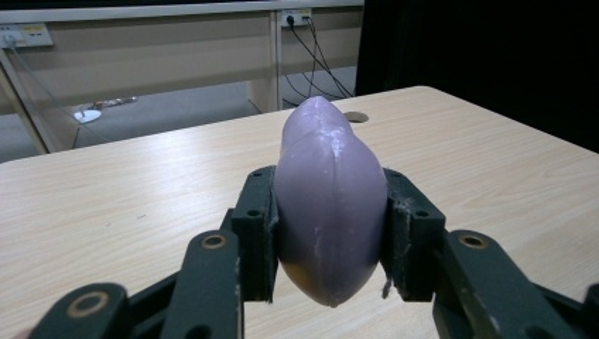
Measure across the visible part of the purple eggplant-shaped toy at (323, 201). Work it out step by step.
Actual span ≈ 2.9 cm
Endpoints: (277, 201), (386, 201)
Span in pixels = 386 - 277 = 109 px
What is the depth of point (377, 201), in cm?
7.9
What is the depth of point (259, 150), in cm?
46.1
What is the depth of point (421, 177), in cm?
40.4
